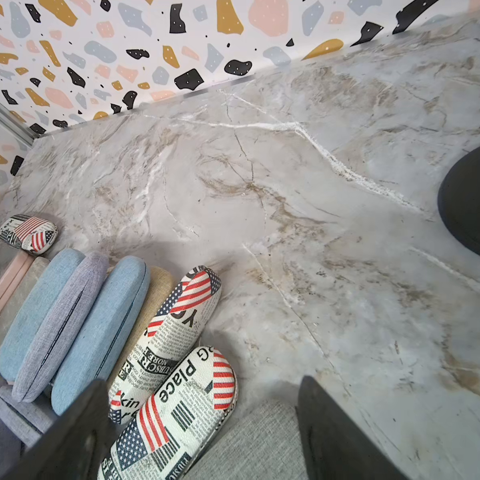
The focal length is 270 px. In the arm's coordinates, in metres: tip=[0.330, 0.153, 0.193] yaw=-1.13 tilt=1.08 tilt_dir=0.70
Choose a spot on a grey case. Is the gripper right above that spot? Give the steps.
Grey case: pixel (252, 449)
Where the gripper would land: (286, 408)
Gap right in the image: about -0.028 m
Gap up in the image: about -0.024 m
Image right, in the arm's axes = (cos(yaw), sin(yaw)) = (cos(-1.13), sin(-1.13)) = (0.427, -0.904)
Image up, in the arm's axes = (-sin(yaw), cos(yaw)) = (0.904, 0.427)
Move = gap right * image right + gap up * image up = -0.028 * (0.427, -0.904) + (-0.024) * (0.904, 0.427) = (-0.034, 0.015) m
New position = tip + move = (0.330, 0.153) + (-0.034, 0.015) = (0.296, 0.168) m
Distance to move = sqrt((-0.034)^2 + 0.015^2) = 0.037 m
Lined up (within 0.02 m)? 0.037 >= 0.02, so no
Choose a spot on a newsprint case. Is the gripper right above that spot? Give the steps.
Newsprint case: pixel (181, 399)
Where the gripper would land: (286, 408)
Gap right in the image: about -0.086 m
Gap up in the image: about 0.007 m
Image right, in the arm's axes = (cos(yaw), sin(yaw)) = (cos(-1.13), sin(-1.13)) = (0.427, -0.904)
Image up, in the arm's axes = (-sin(yaw), cos(yaw)) = (0.904, 0.427)
Move = gap right * image right + gap up * image up = -0.086 * (0.427, -0.904) + 0.007 * (0.904, 0.427) = (-0.030, 0.081) m
New position = tip + move = (0.330, 0.153) + (-0.030, 0.081) = (0.300, 0.234) m
Distance to move = sqrt((-0.030)^2 + 0.081^2) = 0.086 m
Lined up (within 0.02 m)? 0.086 >= 0.02, so no
